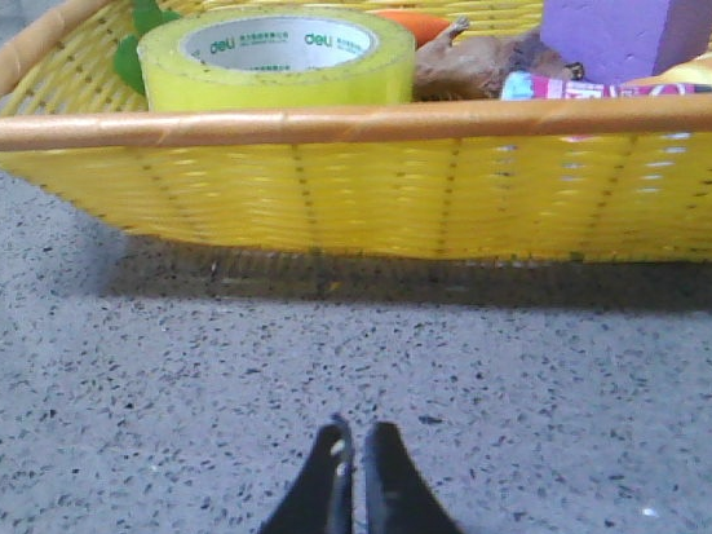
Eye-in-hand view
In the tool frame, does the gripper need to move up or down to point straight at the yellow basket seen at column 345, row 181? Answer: up
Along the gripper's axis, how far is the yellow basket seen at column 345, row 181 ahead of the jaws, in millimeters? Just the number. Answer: 87
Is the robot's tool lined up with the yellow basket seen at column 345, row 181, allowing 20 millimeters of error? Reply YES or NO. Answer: NO
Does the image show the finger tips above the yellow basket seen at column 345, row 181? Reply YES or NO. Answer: NO
